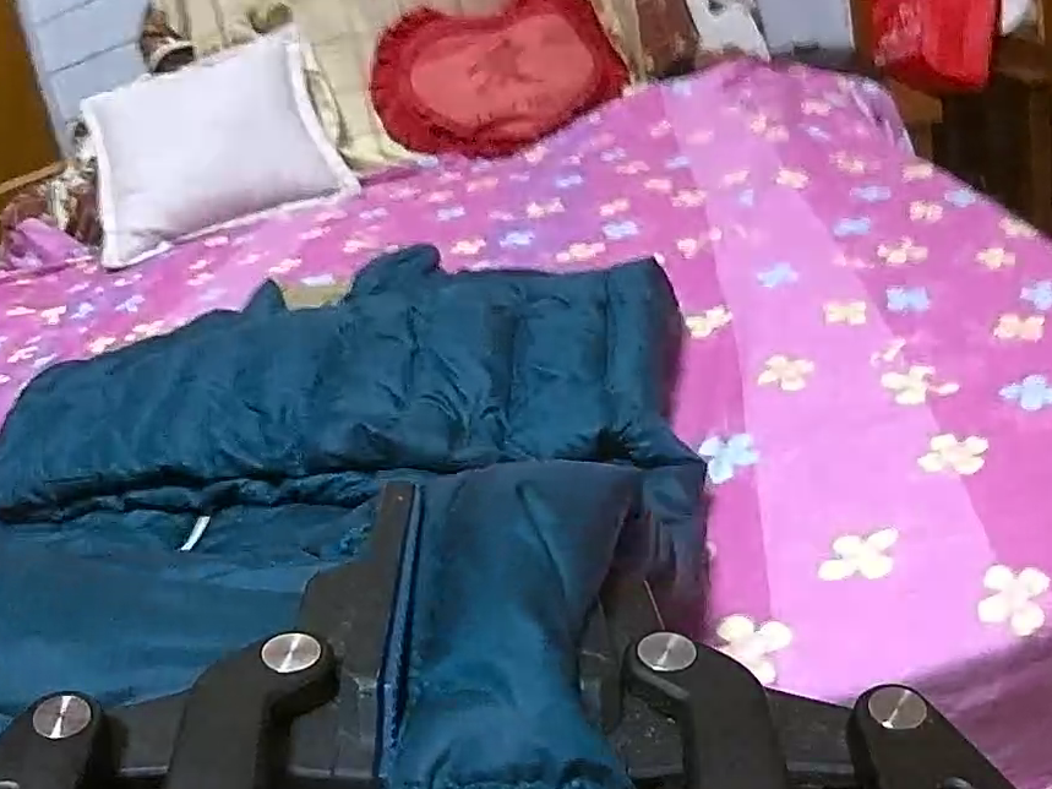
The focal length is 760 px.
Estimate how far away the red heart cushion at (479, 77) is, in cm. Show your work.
Actual size ≈ 45.6 cm
Opposite edges: (373, 98), (615, 51)
Size in pixels = √((615 - 373)² + (98 - 51)²) = 247 px
Distance from the camera = focal length × actual size / size in pixels = 760 × 45.6 / 247 = 140.3 cm
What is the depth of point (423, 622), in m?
0.092
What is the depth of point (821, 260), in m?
0.587
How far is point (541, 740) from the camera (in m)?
0.071
